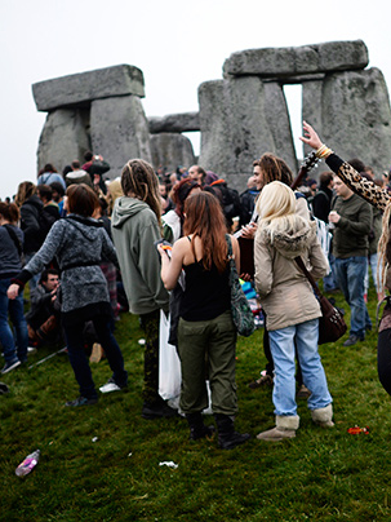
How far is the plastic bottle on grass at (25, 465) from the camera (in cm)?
407.4
